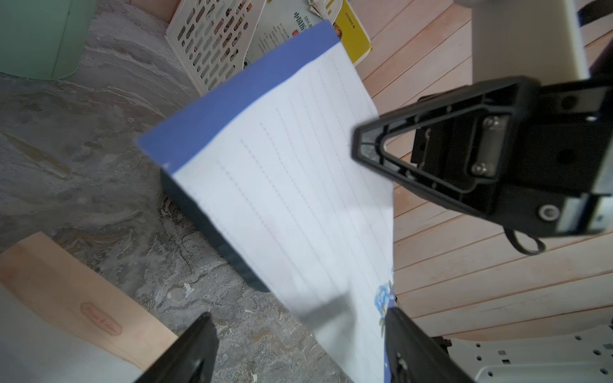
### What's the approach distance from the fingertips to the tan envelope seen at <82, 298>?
Around 1.7 inches

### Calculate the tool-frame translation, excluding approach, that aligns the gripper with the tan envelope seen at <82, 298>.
6.1 inches left; 1.6 inches down

